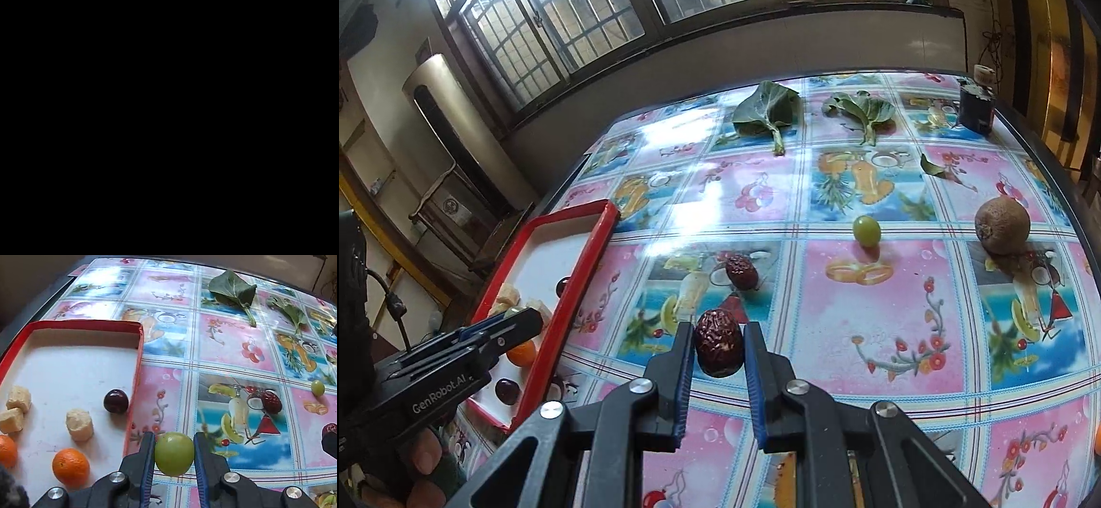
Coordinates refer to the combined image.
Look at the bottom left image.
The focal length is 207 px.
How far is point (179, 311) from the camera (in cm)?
36.9
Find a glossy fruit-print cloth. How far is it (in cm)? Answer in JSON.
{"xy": [230, 345], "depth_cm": 32.1}
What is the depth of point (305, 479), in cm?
19.4
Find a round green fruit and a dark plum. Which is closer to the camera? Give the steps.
Round green fruit: pixel (173, 453), depth ≈ 10.8 cm
Dark plum: pixel (116, 401), depth ≈ 21.3 cm
Comparison: 10.8 < 21.3
Closer to the camera: round green fruit
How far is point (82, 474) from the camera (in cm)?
15.7
